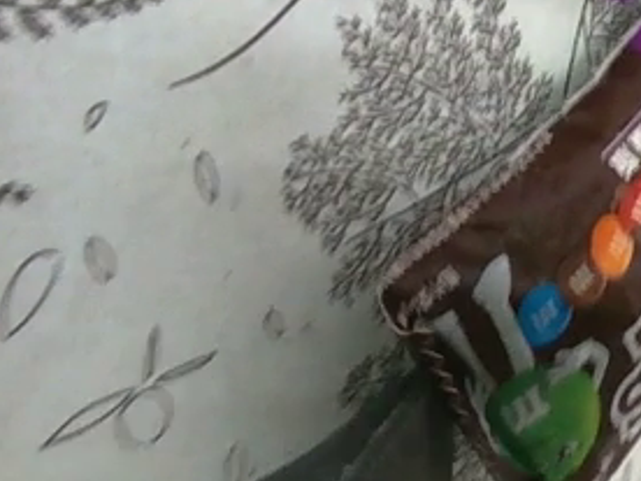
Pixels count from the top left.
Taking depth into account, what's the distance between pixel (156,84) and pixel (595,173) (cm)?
5.9 cm
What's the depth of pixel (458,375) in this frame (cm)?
13.3 cm
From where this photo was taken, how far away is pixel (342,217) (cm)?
13.8 cm
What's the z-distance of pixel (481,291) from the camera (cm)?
13.2 cm
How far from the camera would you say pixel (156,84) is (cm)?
12.2 cm
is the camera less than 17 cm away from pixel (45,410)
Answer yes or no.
yes
